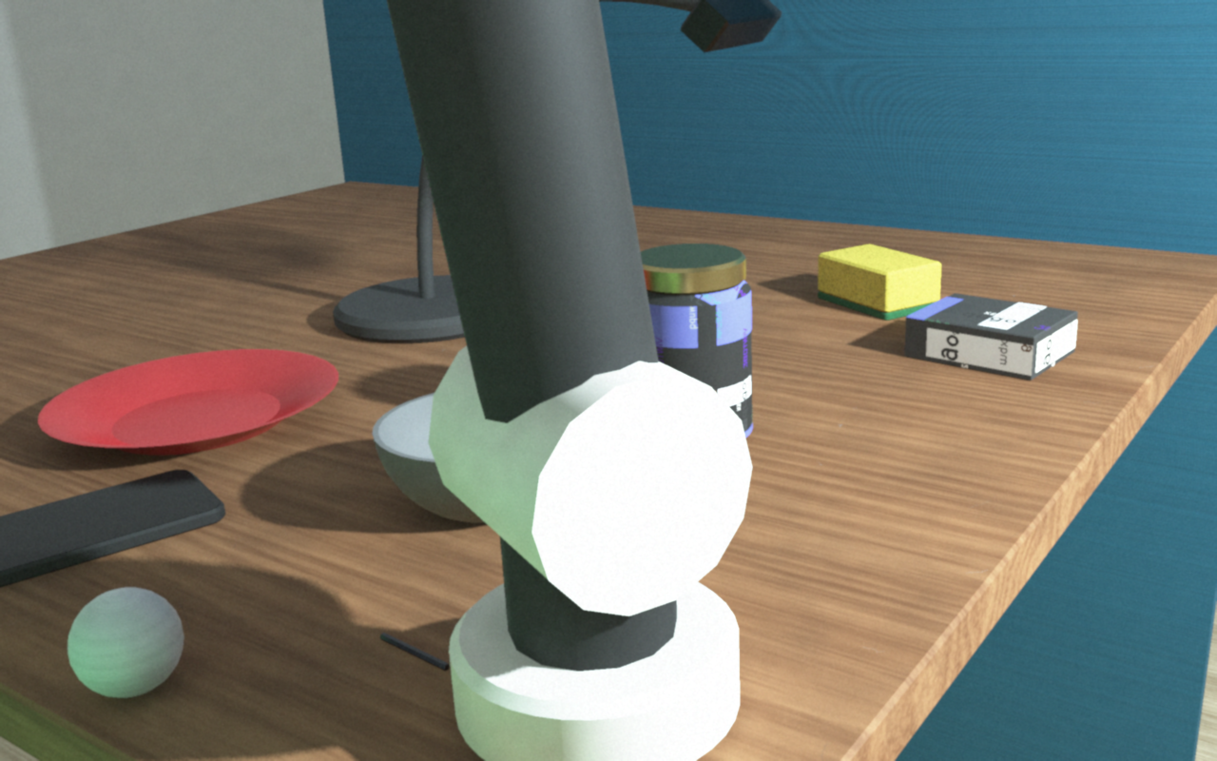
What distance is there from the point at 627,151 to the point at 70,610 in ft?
3.129

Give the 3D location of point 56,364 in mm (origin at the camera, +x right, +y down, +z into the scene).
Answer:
(-422, -12, 904)

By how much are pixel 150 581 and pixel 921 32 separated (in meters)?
0.885

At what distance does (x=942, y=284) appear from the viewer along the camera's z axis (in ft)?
3.269

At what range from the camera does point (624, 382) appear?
0.367 meters

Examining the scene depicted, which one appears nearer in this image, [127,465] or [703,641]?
[703,641]

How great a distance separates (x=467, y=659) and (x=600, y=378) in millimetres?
122

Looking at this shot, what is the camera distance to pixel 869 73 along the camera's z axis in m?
1.180

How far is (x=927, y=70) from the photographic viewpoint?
45.10 inches

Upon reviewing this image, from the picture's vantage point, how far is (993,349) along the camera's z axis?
0.776 metres

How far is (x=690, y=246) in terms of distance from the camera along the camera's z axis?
2.254 feet

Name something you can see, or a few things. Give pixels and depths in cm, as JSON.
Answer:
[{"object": "sponge", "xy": [878, 281], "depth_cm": 90.4}, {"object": "ball", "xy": [125, 642], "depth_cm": 45.2}]

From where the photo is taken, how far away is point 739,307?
2.141 feet

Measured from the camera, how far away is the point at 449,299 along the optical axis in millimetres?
961

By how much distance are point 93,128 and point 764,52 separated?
7.998 ft

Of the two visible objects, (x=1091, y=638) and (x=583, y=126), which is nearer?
(x=583, y=126)

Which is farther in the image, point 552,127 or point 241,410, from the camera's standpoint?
point 241,410

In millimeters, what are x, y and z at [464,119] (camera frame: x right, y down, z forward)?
(-42, -76, 344)
